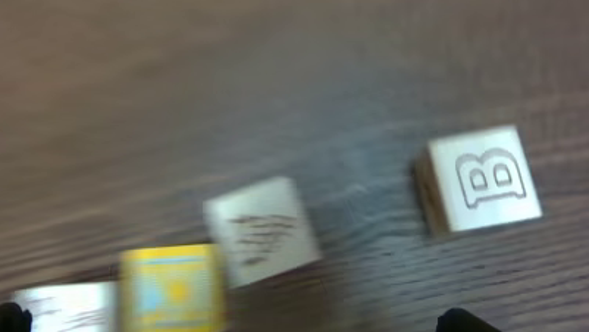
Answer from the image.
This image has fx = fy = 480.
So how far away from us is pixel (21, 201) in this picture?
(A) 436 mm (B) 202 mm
B
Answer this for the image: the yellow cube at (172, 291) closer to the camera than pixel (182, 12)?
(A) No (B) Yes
B
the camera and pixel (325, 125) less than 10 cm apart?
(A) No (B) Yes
A
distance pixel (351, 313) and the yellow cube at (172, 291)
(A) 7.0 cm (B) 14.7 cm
A
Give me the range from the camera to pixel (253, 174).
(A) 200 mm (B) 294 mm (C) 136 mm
A
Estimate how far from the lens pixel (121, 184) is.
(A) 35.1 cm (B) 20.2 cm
B
